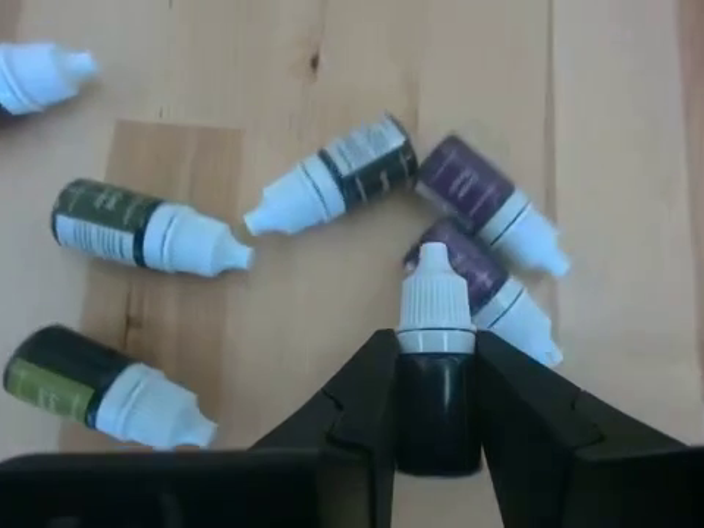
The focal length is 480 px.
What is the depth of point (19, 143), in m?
0.14
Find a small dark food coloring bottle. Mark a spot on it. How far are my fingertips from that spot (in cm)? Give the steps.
Where the fingertips would meet: at (434, 349), depth ~ 10.9 cm
Small dark food coloring bottle: at (69, 374), depth ~ 10.9 cm
Ahead = object depth - fingertip depth = 10.9 - 10.9 = 0.0 cm
Right of the fingertips ~ -8.4 cm
Down from the fingertips ~ 0.6 cm
Total distance = sqrt(ahead**2 + right**2 + down**2) = sqrt(0.0**2 + (-8.4)**2 + 0.6**2) = 8.4 cm
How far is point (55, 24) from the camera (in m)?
0.14
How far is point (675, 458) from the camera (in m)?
0.04
